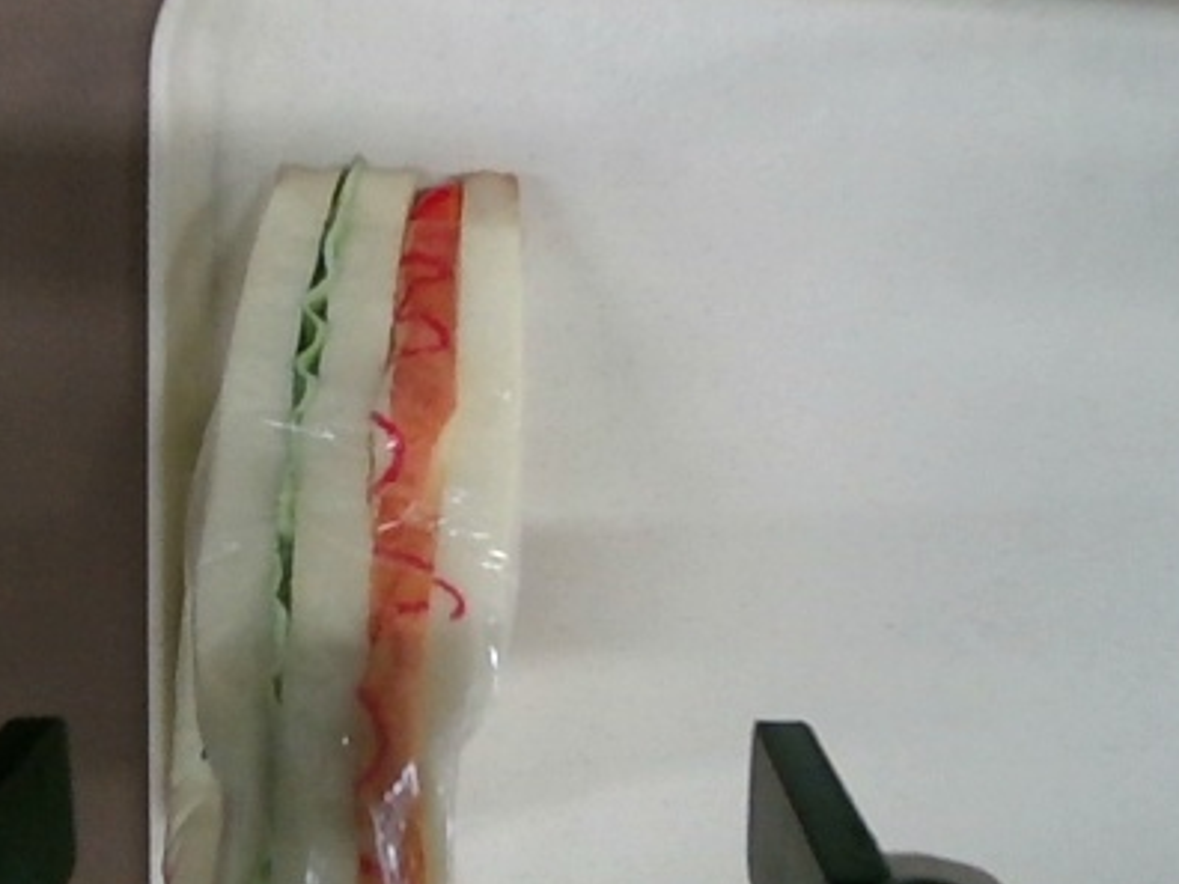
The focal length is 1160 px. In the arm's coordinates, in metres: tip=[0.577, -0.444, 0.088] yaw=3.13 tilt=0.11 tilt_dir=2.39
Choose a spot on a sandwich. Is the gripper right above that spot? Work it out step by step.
Sandwich: at (355, 590)
Where the gripper would land: (419, 732)
Error right in the image ≈ -0.009 m
Error up in the image ≈ 0.015 m
Image right, in the arm's axes = (cos(yaw), sin(yaw)) = (cos(3.13), sin(3.13)) = (-1.000, 0.012)
Image up, in the arm's axes = (-sin(yaw), cos(yaw)) = (-0.012, -1.000)
Move = error right × image right + error up × image up = -0.009 × (-1.000, 0.012) + 0.015 × (-0.012, -1.000) = (0.009, -0.015) m
Goal = tip + move = (0.577, -0.444) + (0.009, -0.015) = (0.586, -0.459) m
Length of the move = √(0.009² + (-0.015)²) = 0.017 m
Lined up (within 0.02 m)? 0.017 < 0.02, so yes
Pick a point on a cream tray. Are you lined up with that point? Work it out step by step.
Cream tray: at (975, 379)
Where the gripper would land: (419, 732)
Error right in the image ≈ 0.121 m
Error up in the image ≈ 0.027 m
Image right, in the arm's axes = (cos(yaw), sin(yaw)) = (cos(3.13), sin(3.13)) = (-1.000, 0.012)
Image up, in the arm's axes = (-sin(yaw), cos(yaw)) = (-0.012, -1.000)
Move = error right × image right + error up × image up = 0.121 × (-1.000, 0.012) + 0.027 × (-0.012, -1.000) = (-0.121, -0.026) m
Goal = tip + move = (0.577, -0.444) + (-0.121, -0.026) = (0.456, -0.470) m
Length of the move = √((-0.121)² + (-0.026)²) = 0.124 m
Lined up (within 0.02 m)? 0.124 ≥ 0.02, so no
